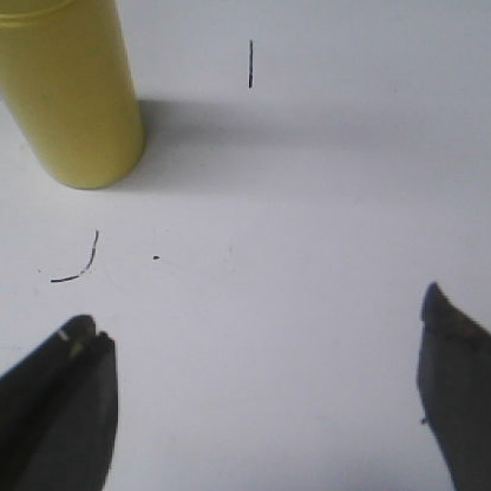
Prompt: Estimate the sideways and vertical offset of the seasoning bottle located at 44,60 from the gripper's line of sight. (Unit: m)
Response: 0.086 left; 0.039 up

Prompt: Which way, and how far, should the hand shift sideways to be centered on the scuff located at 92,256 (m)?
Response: 0.095 left

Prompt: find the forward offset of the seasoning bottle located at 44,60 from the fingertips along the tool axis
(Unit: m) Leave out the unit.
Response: 0.137

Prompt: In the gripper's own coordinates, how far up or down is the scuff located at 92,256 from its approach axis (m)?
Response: 0.078 down

